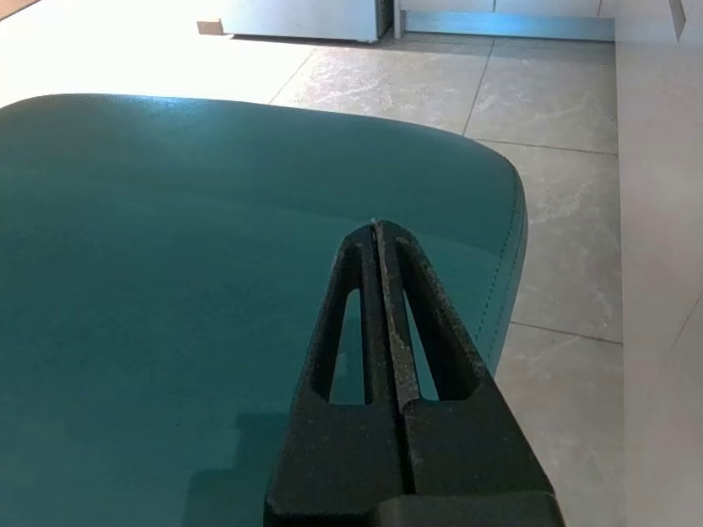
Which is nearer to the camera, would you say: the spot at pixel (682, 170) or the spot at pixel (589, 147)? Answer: the spot at pixel (682, 170)
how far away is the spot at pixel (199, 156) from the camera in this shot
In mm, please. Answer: 318 millimetres
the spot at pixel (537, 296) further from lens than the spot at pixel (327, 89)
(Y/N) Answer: N
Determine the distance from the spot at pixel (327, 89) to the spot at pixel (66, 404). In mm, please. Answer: 1615 millimetres
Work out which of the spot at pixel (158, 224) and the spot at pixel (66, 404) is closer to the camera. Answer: the spot at pixel (66, 404)
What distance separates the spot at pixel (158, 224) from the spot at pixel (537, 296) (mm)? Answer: 891 millimetres
